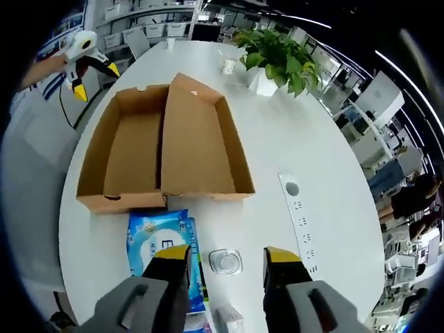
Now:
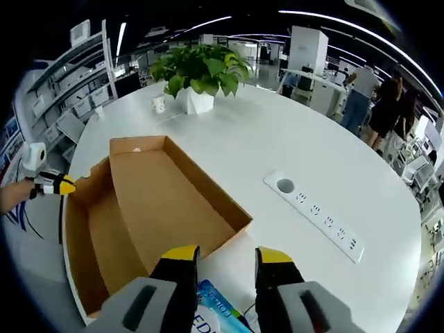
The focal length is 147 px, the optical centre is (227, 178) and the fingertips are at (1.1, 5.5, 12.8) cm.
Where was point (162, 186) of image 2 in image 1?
[201, 130]
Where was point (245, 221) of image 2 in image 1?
[248, 190]
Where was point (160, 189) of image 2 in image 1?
[199, 131]
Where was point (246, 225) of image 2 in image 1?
[247, 193]
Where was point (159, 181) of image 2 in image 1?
[200, 124]
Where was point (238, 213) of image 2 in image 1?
[247, 182]
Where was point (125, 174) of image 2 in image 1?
[177, 104]
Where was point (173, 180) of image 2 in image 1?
[212, 130]
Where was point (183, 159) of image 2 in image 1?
[227, 121]
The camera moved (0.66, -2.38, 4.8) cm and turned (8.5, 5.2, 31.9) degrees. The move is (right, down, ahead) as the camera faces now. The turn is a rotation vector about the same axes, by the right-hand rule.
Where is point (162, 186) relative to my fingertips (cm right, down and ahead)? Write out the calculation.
In image 1: (201, 130)
Lens distortion: too large to triangulate
Depth: about 25.0 cm
Right of the camera: about -11.8 cm
Down from the camera: about 1.5 cm
From the fingertips = (right, down, depth) - fingertips = (-11.8, 1.5, 25.0) - (1.1, 5.5, 12.8) = (-12.9, -4.0, 12.2) cm
Would closing now pinch that exact spot? no
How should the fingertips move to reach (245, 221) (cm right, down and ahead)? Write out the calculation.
In image 1: (248, 190)
Lens distortion: too large to triangulate
Depth: about 21.8 cm
Right of the camera: about 2.9 cm
Down from the camera: about 6.6 cm
From the fingertips = (right, down, depth) - fingertips = (2.9, 6.6, 21.8) - (1.1, 5.5, 12.8) = (1.8, 1.1, 9.0) cm
Would closing now pinch that exact spot? no
